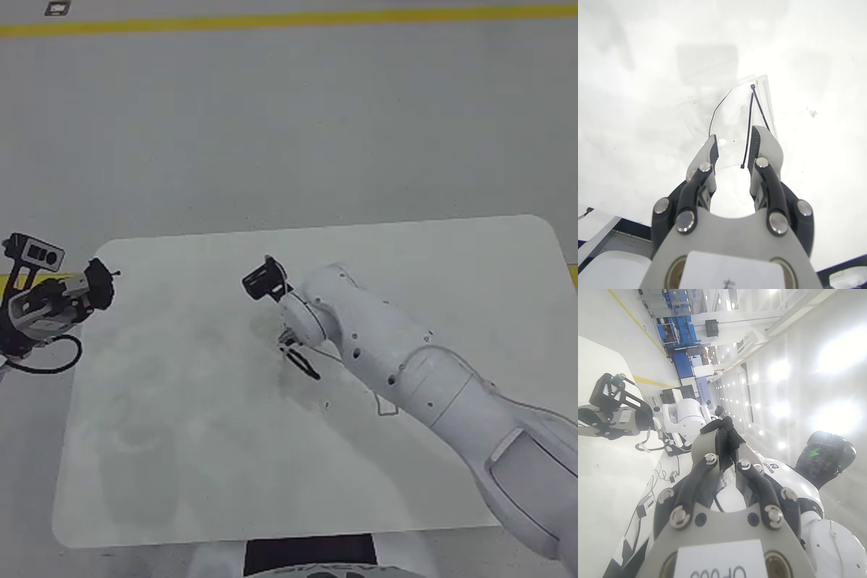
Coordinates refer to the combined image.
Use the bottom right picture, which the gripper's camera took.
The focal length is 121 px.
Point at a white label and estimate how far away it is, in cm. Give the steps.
Pixel: (723, 558)
Endpoints: (675, 558), (764, 558)
Size in the image = 764 − 675 = 89 px
Actual size ≈ 3.6 cm
Depth = focal length × actual size ÷ size in the image = 121 × 3.6 ÷ 89 = 4.9 cm
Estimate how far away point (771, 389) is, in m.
5.169
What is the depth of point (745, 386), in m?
6.659
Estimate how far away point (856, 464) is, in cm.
301.8
